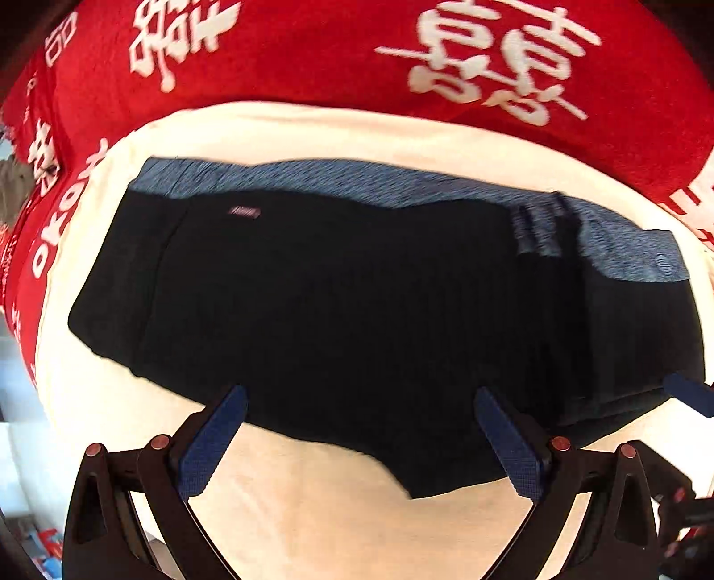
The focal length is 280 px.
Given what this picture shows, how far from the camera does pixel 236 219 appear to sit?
0.203 metres

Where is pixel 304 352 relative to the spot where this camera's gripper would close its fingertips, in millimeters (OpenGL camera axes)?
(-35, 2, -42)

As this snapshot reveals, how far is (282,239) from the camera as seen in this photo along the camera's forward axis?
19.5 cm

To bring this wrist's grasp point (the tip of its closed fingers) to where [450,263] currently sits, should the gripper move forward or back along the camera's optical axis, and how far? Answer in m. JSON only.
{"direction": "forward", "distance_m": 0.044}

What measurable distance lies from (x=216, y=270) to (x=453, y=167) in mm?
215

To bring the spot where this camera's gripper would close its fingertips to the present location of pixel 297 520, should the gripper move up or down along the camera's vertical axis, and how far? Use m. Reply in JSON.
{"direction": "down", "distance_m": 0.104}

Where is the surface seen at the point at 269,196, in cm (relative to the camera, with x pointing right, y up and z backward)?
(-7.4, 8.9, -20.9)

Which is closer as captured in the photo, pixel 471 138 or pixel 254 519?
pixel 254 519

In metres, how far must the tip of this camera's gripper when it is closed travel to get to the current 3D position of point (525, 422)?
0.080

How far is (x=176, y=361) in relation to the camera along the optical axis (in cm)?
17.1

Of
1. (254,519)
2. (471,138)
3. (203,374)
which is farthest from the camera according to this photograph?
(471,138)

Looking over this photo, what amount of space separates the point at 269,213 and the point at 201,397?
0.495 feet

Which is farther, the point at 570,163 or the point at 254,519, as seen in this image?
the point at 570,163

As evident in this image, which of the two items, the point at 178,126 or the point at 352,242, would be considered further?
the point at 178,126

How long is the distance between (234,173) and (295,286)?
14.0 cm

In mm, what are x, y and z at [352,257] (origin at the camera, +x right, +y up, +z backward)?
(-4, 30, -186)

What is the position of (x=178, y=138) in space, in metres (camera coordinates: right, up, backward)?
(-0.228, 0.207, -0.247)

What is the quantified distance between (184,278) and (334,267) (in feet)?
0.403

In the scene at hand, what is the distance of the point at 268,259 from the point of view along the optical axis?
0.190 m

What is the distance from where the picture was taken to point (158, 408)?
0.165 meters

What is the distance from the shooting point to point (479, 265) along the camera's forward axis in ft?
0.578

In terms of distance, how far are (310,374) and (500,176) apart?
22.6 cm

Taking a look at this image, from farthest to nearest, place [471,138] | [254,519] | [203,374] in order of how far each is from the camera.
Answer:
1. [471,138]
2. [203,374]
3. [254,519]

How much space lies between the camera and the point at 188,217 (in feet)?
0.680

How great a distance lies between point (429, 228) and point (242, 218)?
0.147 m

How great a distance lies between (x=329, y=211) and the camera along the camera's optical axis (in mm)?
201

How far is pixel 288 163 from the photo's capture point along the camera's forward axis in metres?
0.221
